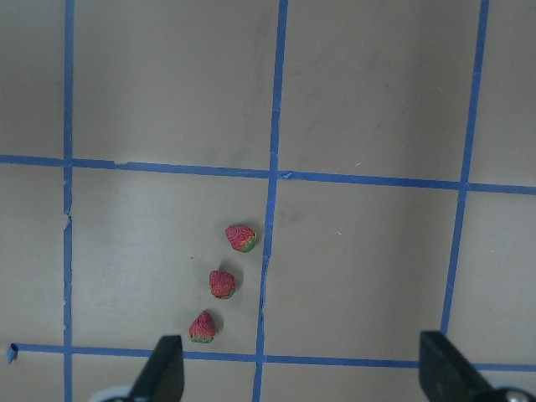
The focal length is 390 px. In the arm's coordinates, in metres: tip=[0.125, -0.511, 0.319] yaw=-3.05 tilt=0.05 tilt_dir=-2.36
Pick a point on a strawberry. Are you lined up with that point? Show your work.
Strawberry: pixel (240, 236)
Spot straight below the gripper: (271, 231)
Error right in the picture ≈ -0.036 m
Error up in the picture ≈ -0.002 m
Picture right, in the arm's axes = (cos(yaw), sin(yaw)) = (cos(-3.05), sin(-3.05)) = (-0.996, -0.091)
Picture up, in the arm's axes = (-sin(yaw), cos(yaw)) = (0.091, -0.996)
Move = error right × picture right + error up × picture up = -0.036 × (-0.996, -0.091) + (-0.002) × (0.091, -0.996) = (0.036, 0.005) m
Goal = tip + move = (0.125, -0.511) + (0.036, 0.005) = (0.161, -0.506) m
Distance to move = √(0.036² + 0.005²) = 0.036 m
Lined up (within 0.02 m)? 0.036 ≥ 0.02, so no
